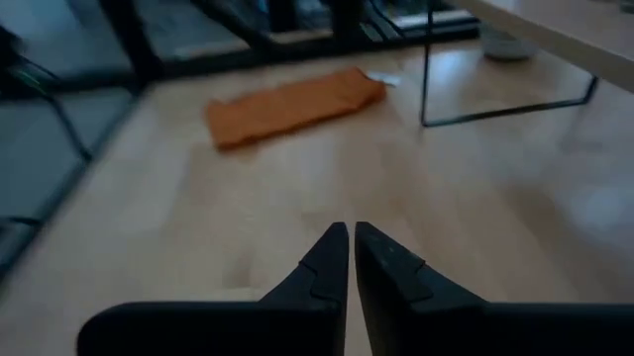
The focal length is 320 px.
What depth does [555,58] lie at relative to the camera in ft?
1.593

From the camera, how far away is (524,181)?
0.957ft

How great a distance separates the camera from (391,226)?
26.6cm

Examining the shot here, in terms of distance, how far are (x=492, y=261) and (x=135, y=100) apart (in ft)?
1.821

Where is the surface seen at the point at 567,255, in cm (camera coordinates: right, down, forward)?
(17.9, 5.5, 23.0)

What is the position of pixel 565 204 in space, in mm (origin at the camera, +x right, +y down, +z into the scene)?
(206, 20, 267)

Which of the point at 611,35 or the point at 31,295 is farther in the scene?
the point at 31,295

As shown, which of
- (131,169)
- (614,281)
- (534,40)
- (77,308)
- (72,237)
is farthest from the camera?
(131,169)

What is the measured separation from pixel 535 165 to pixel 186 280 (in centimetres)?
32.9

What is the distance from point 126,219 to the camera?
1.003 ft

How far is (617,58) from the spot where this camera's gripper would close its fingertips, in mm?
143

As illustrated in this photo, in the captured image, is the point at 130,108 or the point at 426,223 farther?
the point at 130,108

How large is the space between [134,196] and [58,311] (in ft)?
0.412

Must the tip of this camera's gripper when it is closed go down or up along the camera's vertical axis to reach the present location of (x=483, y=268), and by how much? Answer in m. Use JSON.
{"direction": "down", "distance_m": 0.045}

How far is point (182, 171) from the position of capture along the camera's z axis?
35.6 cm

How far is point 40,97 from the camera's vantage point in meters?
0.576

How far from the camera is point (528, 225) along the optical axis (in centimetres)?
25.4

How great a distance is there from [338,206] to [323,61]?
0.364 meters

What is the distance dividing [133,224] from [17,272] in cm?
9.3

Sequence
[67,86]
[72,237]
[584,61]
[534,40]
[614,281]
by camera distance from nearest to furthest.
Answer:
[584,61] < [534,40] < [614,281] < [72,237] < [67,86]

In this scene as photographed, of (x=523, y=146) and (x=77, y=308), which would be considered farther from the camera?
(x=523, y=146)

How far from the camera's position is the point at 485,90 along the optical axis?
428mm

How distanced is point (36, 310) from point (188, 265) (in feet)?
0.370

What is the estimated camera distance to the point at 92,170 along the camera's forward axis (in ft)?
1.235

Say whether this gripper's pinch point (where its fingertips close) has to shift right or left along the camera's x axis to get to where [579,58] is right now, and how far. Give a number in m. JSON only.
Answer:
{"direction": "right", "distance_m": 0.115}

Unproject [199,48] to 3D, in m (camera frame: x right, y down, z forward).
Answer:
(-0.242, -0.264, 0.642)

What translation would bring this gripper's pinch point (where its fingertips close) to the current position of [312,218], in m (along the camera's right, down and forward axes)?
(-0.017, 0.015, 0.174)
